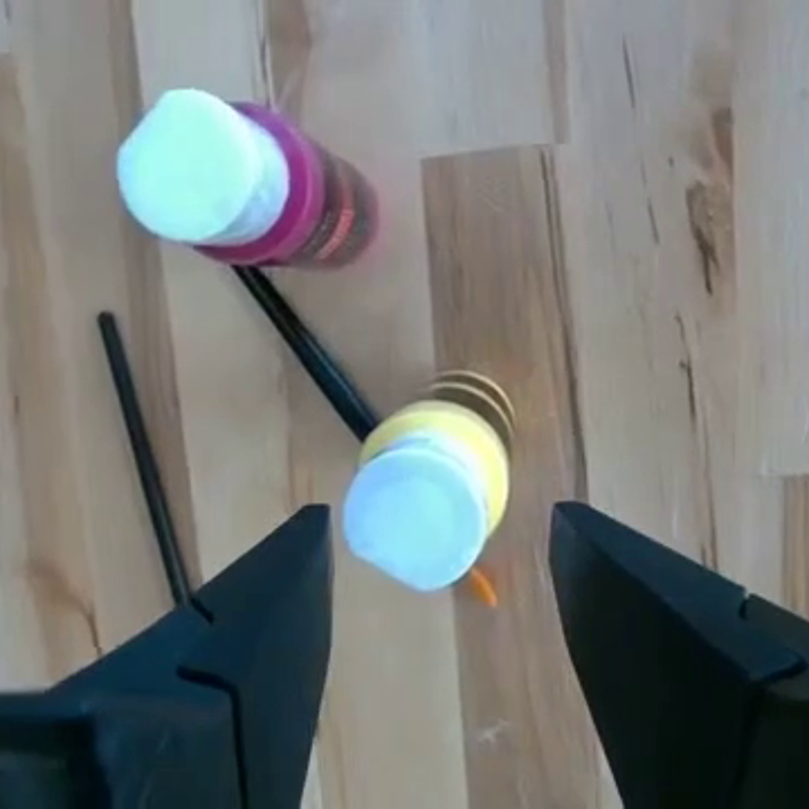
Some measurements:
In this wrist-cam shot, is the magenta bottle at (241, 185) right of the fingers? Return a boolean.
False

What's the approach distance from the fingertips to the white cap at (416, 488)? Round it. Don't use digits.
Two centimetres

Does the hand's line of travel pass the white cap at (416, 488) at a distance of 2 centimetres or less? Return a boolean.
True

